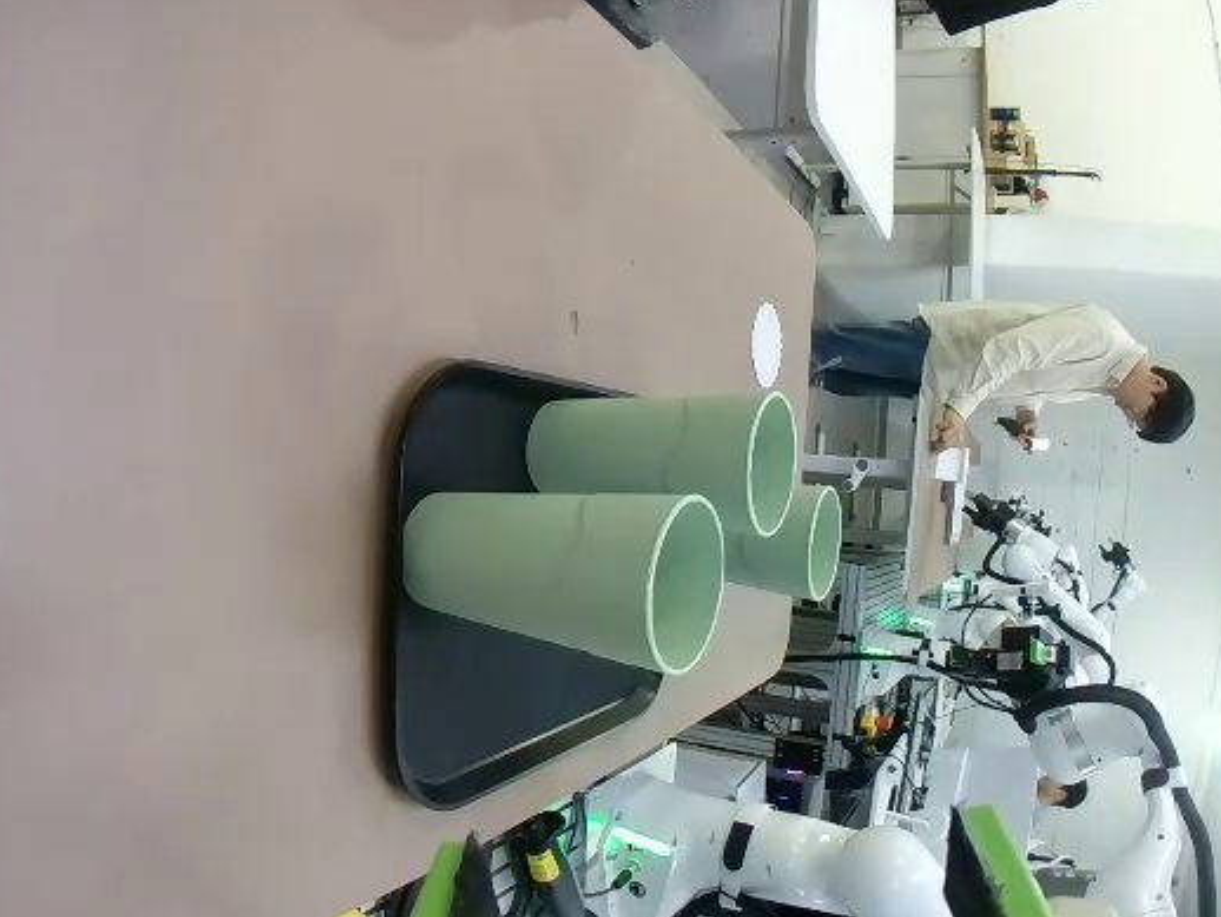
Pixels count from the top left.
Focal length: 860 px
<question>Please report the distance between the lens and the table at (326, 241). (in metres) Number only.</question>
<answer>0.36</answer>
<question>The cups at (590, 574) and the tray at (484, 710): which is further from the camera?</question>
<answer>tray</answer>
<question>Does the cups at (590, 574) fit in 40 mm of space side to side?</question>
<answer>no</answer>
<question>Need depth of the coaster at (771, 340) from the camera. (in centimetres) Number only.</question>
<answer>96</answer>
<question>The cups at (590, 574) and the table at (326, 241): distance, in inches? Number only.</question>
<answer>8</answer>
